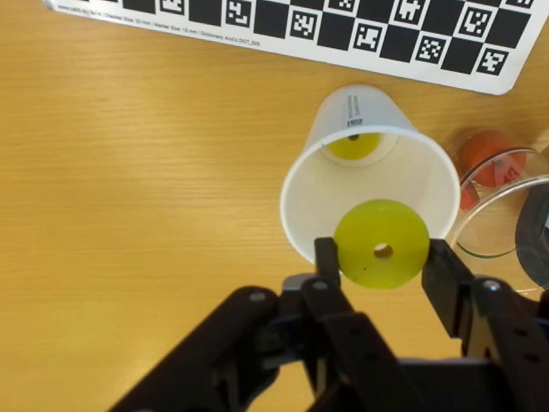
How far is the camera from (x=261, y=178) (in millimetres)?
327

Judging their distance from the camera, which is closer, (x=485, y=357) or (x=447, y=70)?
(x=485, y=357)

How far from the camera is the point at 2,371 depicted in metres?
0.515

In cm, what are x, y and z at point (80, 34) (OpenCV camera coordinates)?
(-12.5, -11.1, 28.3)

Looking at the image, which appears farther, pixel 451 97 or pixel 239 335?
pixel 451 97

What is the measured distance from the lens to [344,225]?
0.159 meters

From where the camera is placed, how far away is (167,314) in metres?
0.429

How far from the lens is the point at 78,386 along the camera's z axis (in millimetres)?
519

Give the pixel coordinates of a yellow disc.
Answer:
(380, 226)

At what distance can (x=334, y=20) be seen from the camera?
25.1 centimetres

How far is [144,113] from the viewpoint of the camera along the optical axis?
1.012 ft

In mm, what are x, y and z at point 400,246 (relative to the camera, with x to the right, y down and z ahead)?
(48, 16, 156)

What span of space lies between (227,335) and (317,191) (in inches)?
6.70

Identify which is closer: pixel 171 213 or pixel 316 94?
pixel 316 94

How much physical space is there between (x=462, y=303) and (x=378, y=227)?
4.0 cm

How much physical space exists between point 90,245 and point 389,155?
27.1 cm

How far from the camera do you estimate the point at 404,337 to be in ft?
1.365

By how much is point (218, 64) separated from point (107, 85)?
3.18 inches
